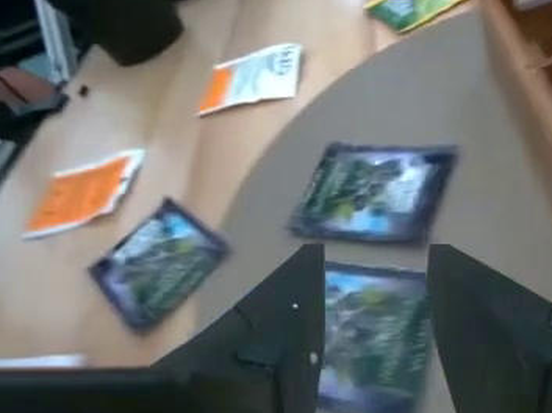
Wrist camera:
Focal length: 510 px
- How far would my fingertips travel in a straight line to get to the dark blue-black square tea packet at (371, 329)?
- About 10.9 centimetres
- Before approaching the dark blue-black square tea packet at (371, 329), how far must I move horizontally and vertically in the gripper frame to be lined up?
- 0.4 centimetres to the right and 7.6 centimetres down
